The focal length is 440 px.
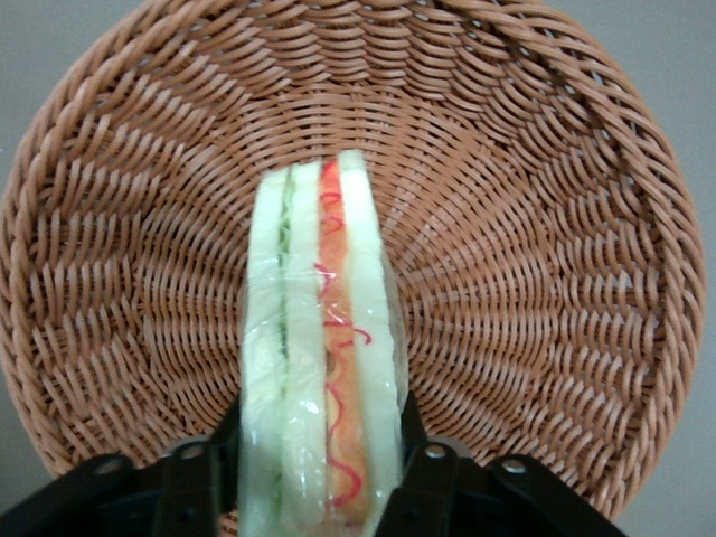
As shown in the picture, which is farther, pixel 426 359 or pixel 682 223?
pixel 426 359

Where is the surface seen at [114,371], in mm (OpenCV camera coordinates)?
(-124, 49, 217)

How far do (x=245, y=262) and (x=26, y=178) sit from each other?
94mm

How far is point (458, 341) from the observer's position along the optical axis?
0.729ft

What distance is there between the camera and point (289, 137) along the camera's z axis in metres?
0.20

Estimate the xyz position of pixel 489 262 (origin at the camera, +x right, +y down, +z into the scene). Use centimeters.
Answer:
(6.3, -0.6, 21.3)

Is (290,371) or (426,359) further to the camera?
(426,359)

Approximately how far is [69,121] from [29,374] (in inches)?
4.29

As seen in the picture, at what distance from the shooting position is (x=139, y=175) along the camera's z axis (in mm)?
201

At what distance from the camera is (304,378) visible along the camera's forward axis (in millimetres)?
137

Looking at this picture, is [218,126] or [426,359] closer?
[218,126]

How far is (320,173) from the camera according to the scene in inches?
6.86

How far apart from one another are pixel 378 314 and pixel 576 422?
12.9 centimetres

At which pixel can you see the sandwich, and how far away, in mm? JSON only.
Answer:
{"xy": [323, 369], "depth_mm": 138}

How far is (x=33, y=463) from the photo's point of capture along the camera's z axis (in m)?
0.25

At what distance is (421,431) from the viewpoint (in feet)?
0.42

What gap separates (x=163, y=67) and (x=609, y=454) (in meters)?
0.25

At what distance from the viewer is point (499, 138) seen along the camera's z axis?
20.2cm
